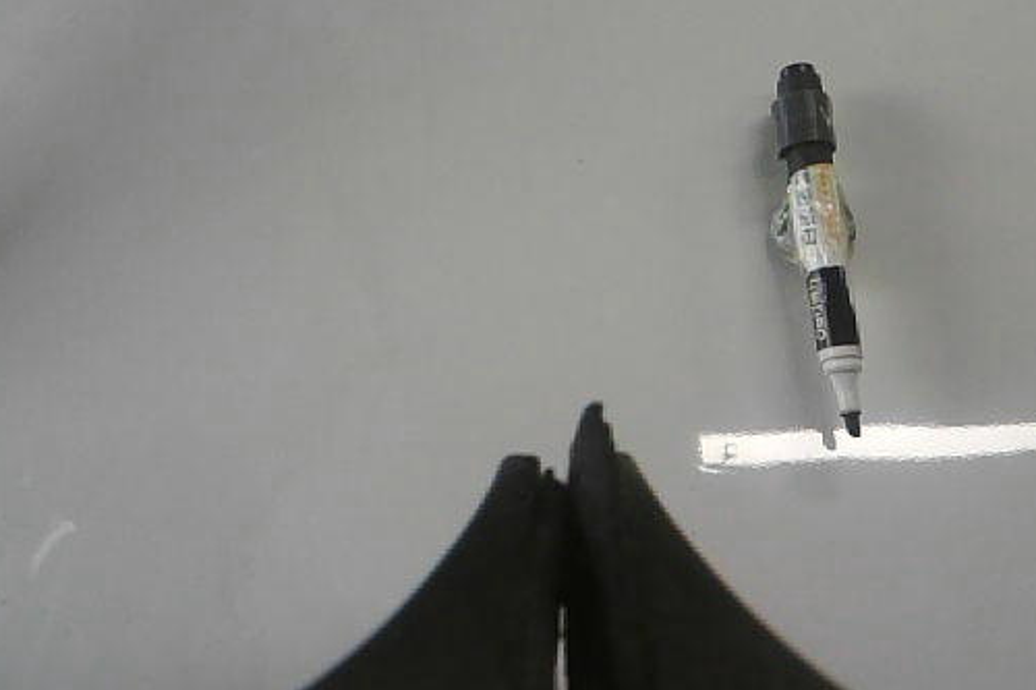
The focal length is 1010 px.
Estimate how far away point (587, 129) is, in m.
0.397
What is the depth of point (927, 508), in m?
0.355
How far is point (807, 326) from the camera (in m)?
0.372
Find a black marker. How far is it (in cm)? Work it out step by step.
Location: (811, 226)
Endpoints: (802, 62), (822, 364)
Size in pixels = sqrt((822 - 802)**2 + (364 - 62)**2) = 303 px
Physical size ~ 11.0 cm
Depth = focal length * physical size / size in pixels = 1010 * 11.0 / 303 = 36.7 cm
